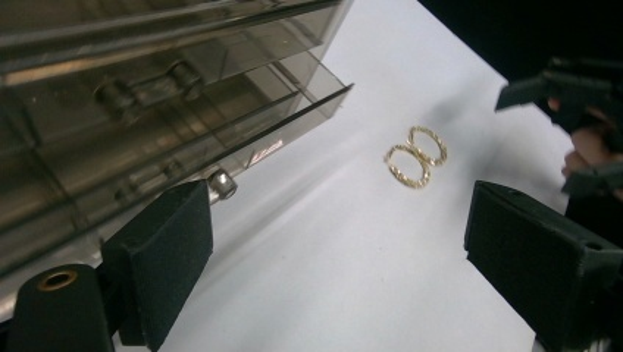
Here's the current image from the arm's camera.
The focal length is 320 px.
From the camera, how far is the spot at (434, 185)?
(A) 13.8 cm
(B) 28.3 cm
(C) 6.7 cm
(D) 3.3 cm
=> (B)
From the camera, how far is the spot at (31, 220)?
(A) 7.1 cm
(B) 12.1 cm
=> (B)
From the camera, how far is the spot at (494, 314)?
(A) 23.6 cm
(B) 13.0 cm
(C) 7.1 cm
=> (A)
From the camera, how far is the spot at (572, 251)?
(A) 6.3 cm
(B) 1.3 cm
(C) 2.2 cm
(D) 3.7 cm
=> (A)
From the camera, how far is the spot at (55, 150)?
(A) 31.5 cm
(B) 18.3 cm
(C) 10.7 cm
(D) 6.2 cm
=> (C)
